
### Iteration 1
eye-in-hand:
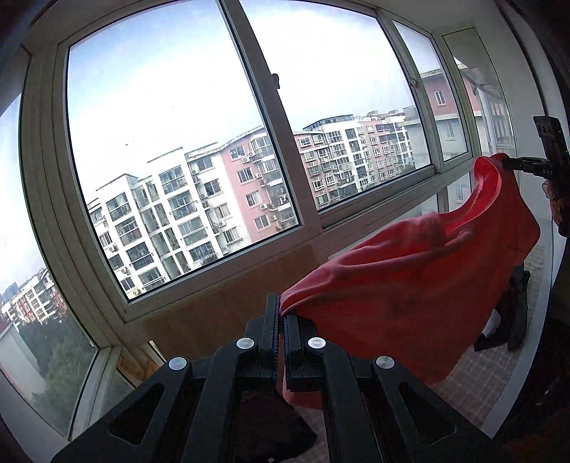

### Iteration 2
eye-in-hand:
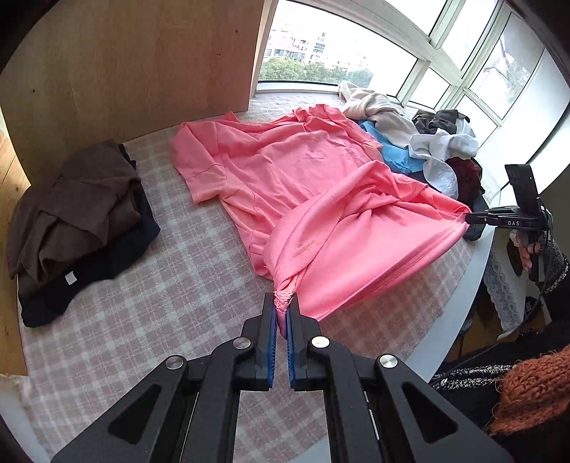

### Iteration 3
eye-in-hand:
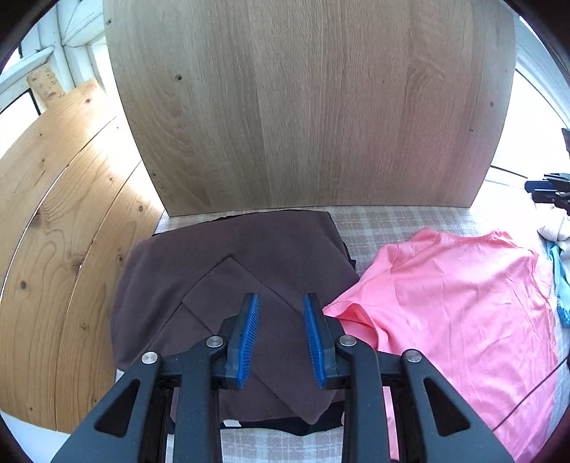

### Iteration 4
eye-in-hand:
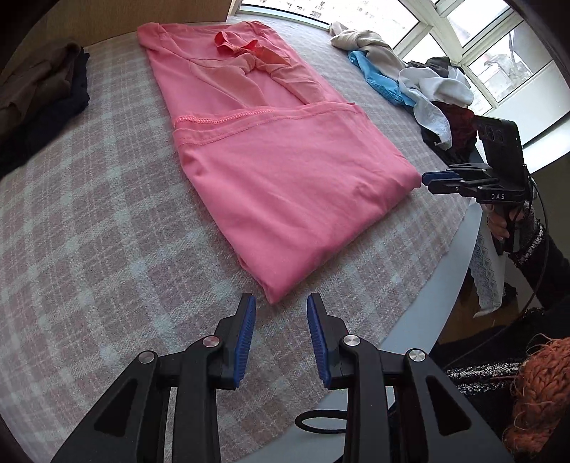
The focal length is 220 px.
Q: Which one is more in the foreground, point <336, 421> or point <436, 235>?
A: Point <336, 421>
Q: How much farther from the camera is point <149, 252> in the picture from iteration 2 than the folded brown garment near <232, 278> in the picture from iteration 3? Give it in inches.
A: 2.2 inches
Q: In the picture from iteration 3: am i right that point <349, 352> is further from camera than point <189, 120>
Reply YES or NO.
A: NO
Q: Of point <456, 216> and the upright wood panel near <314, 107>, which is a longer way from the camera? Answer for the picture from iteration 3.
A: Point <456, 216>
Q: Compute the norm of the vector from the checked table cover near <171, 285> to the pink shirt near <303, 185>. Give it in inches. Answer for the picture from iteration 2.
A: About 10.0 inches
